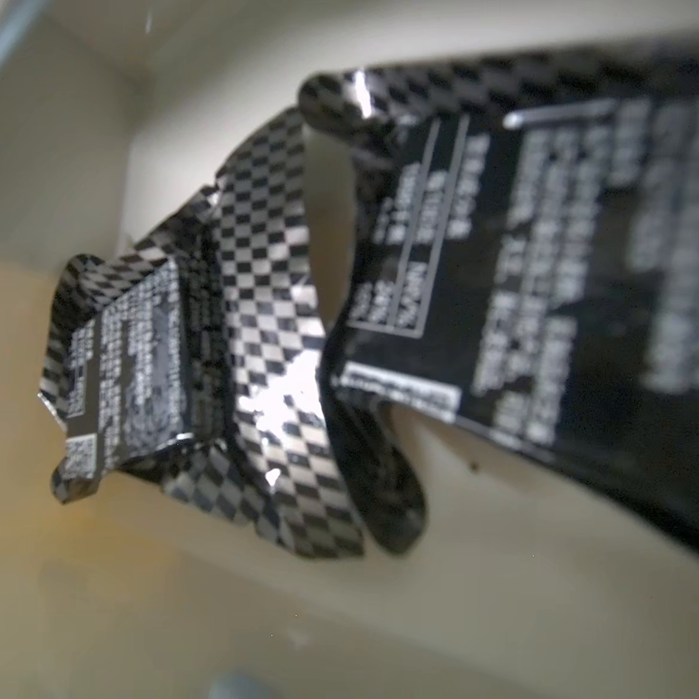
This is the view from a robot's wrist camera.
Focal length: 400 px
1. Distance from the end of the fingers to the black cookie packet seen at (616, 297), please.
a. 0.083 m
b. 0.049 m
a
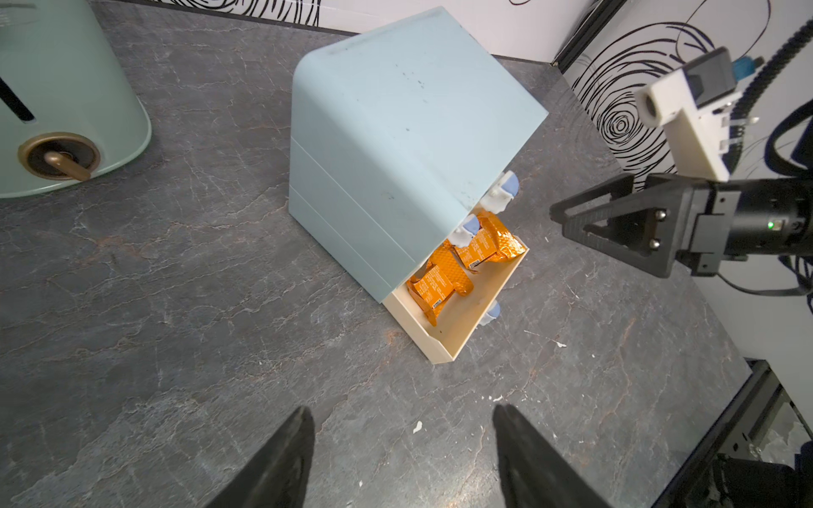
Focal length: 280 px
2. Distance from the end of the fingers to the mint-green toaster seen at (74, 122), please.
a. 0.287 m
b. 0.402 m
a
